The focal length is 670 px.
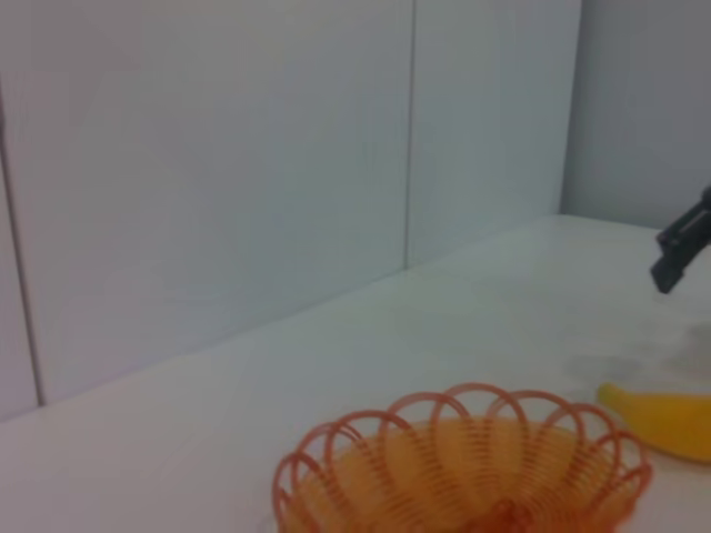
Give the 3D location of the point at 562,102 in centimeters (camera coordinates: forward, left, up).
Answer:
(92.3, -29.0, 22.7)

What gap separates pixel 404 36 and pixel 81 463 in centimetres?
45.9

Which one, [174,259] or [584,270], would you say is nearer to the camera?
[174,259]

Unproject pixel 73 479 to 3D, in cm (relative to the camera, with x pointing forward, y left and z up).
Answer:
(37.2, 14.9, -11.4)

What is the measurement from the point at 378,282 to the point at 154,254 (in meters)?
0.269

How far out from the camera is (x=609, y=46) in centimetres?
91.7

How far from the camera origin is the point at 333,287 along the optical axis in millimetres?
641

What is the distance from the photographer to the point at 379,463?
333 millimetres

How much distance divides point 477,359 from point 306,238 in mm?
184

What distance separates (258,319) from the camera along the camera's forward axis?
574 mm

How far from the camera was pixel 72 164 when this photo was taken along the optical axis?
1.377 ft

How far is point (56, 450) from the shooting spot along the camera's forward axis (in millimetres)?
399

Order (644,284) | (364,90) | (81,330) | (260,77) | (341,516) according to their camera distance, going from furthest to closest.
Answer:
(644,284)
(364,90)
(260,77)
(81,330)
(341,516)

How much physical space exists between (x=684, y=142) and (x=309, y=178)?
56.0 cm

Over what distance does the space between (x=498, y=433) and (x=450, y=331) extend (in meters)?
0.213

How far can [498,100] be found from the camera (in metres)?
0.791

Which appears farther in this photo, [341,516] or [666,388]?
[666,388]

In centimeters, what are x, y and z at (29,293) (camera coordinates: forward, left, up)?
(41.9, 19.5, -1.5)

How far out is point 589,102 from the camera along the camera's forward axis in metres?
0.951

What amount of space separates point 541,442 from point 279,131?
0.315m

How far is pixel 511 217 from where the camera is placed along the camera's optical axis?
88.7 cm

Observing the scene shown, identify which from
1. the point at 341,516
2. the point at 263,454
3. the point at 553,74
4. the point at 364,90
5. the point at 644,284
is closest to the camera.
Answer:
the point at 341,516

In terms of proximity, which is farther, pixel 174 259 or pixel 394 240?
pixel 394 240
